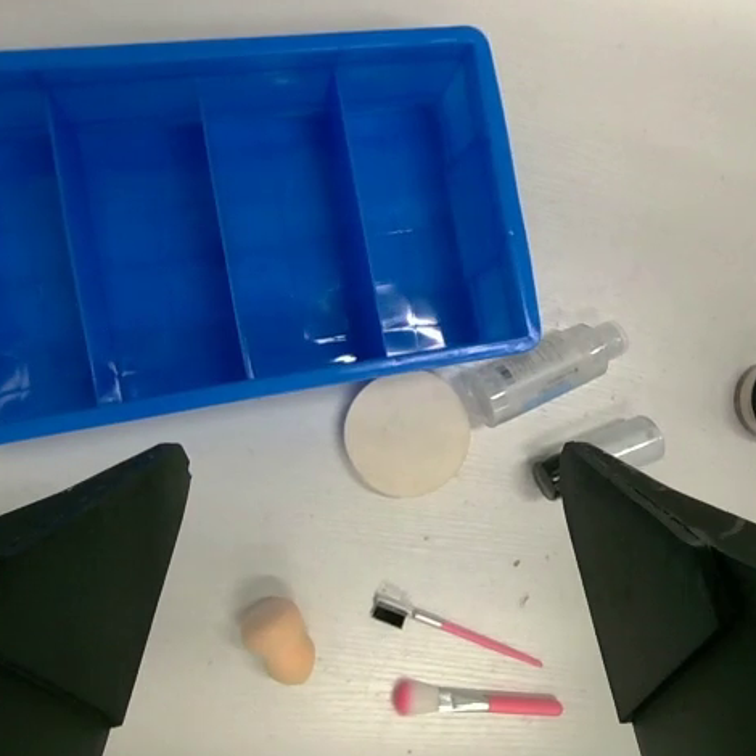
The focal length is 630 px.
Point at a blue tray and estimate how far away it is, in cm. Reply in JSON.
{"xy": [126, 232], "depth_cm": 40.5}
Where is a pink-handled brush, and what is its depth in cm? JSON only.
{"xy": [415, 698], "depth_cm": 43.2}
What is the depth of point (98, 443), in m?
0.400
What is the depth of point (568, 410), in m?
0.468
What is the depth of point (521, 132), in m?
0.470
